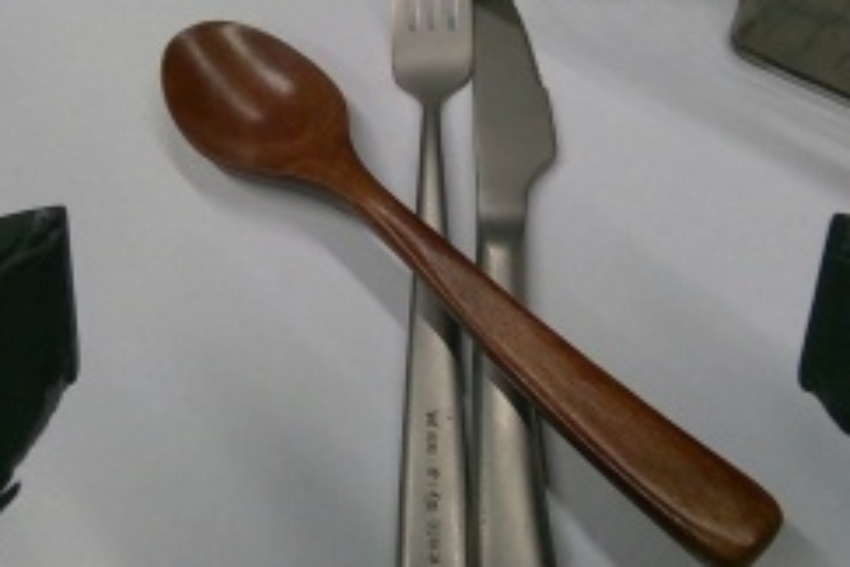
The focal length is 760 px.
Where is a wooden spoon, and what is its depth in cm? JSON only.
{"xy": [253, 103], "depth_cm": 19.3}
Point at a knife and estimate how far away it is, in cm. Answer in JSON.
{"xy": [512, 551], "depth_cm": 13.0}
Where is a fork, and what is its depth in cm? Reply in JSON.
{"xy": [428, 1], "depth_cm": 24.1}
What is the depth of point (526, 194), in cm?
18.2
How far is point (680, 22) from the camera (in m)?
0.221
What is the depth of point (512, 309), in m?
0.148
